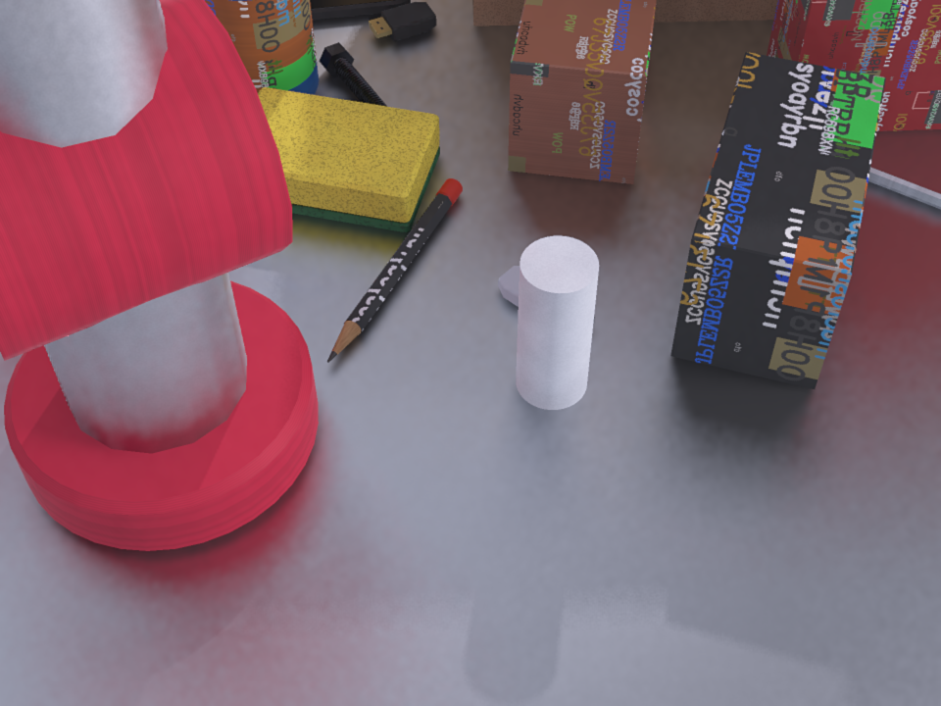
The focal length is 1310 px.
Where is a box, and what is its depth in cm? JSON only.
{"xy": [779, 220], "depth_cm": 55.4}
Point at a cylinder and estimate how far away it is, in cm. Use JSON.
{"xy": [555, 321], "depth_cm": 54.2}
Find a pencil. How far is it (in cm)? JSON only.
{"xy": [397, 265], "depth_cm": 63.3}
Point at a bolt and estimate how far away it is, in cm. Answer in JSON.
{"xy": [348, 74], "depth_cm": 72.4}
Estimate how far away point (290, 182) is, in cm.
65.2
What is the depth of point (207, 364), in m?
0.511
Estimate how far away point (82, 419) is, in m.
0.529
